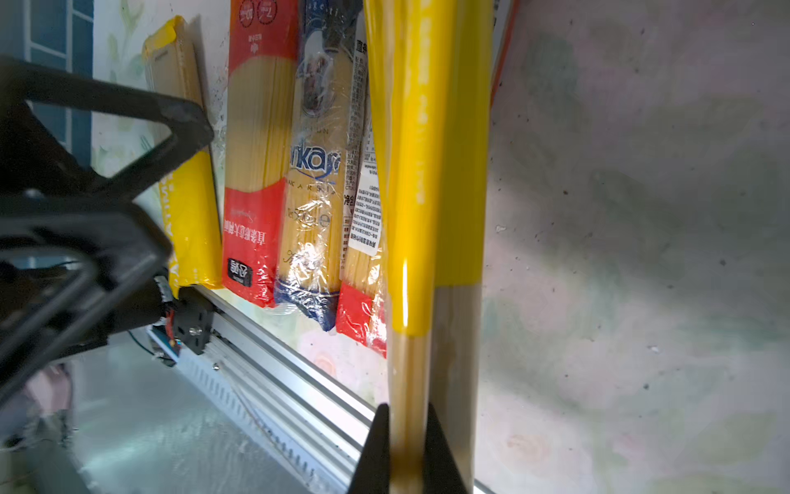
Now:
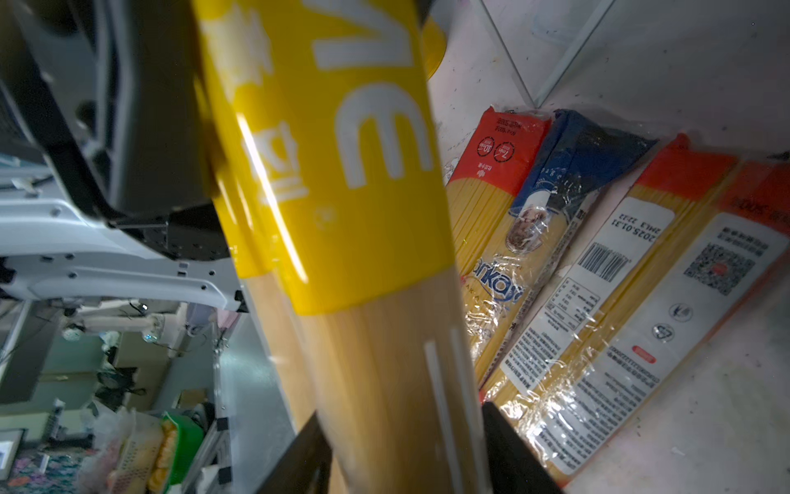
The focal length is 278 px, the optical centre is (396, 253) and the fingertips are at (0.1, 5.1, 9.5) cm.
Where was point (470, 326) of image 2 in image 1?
[305, 220]
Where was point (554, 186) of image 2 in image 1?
[322, 20]
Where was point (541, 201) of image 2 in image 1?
[317, 45]
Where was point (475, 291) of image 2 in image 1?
[296, 181]
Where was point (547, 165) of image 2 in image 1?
[308, 1]
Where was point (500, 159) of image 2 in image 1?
[266, 21]
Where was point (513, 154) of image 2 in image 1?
[277, 8]
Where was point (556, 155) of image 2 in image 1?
out of view
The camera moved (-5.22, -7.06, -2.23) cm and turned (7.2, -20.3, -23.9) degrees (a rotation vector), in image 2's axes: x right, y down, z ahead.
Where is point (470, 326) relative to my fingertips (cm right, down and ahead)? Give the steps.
Same point in image 1: (305, 220)
Lens distortion: small, but non-square pixels can throw off triangulation
Depth ~ 26.2 cm
Right of the camera ~ 7.0 cm
Down from the camera ~ 6.4 cm
Offset = (right, down, depth) - fingertips = (7.0, 6.4, 26.2) - (0.1, 5.1, 9.5) = (6.9, 1.3, 16.7) cm
Is that point where the fingertips would close? no
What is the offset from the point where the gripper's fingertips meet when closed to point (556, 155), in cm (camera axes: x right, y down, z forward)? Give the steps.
Same point in image 1: out of view, so can't triangulate
Depth ~ 23.9 cm
Right of the camera ~ 13.7 cm
Down from the camera ~ -7.9 cm
Offset = (right, down, depth) - fingertips = (13.7, -7.9, 23.9) - (0.1, 5.1, 9.5) = (13.6, -13.0, 14.4) cm
Is that point where the fingertips would close? no
